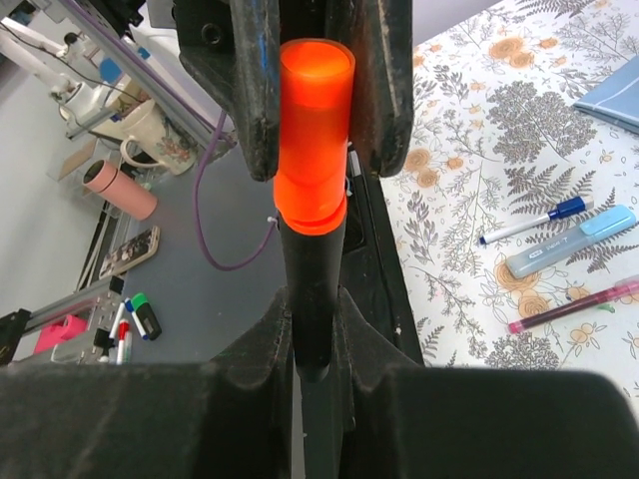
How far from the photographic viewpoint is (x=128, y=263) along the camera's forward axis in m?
0.754

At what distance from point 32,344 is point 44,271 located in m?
1.605

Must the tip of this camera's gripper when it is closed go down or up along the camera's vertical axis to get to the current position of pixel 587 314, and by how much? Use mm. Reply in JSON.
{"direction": "down", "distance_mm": 44}

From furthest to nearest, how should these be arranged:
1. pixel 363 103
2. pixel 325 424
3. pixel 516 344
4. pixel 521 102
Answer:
pixel 521 102 > pixel 325 424 > pixel 516 344 > pixel 363 103

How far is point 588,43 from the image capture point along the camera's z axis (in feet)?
1.632

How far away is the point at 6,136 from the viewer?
2.192 metres

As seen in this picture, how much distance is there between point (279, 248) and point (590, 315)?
0.390m

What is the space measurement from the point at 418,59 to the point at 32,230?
2.319 meters

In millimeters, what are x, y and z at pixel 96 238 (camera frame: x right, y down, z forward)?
(-1423, -38, 2478)

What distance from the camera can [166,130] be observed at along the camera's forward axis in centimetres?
78.9

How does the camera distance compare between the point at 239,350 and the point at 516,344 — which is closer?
the point at 239,350

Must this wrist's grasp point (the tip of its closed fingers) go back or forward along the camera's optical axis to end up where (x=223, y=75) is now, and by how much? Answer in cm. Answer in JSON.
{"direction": "back", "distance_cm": 4.4}

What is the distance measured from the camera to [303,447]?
0.413 meters

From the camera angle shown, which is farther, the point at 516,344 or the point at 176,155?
the point at 176,155

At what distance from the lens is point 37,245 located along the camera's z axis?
7.031 feet

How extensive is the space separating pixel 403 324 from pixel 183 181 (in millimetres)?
603

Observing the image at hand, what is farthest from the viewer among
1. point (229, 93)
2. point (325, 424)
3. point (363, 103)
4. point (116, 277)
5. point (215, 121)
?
point (215, 121)

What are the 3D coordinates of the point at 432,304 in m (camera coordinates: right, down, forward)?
(0.122, 0.066, 0.424)

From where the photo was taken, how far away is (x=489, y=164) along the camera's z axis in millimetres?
479

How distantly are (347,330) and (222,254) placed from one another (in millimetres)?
573

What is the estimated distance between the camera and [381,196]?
53.9 centimetres

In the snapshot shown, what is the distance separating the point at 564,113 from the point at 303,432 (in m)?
0.477

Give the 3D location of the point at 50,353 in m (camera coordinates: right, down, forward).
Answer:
(-0.504, 0.205, 0.725)

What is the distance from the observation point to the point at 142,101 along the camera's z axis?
0.865 metres

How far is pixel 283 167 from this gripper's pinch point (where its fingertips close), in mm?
76

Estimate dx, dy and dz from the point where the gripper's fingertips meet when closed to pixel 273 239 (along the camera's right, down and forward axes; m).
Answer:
(-0.070, -0.027, 0.454)

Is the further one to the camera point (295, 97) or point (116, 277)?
point (116, 277)
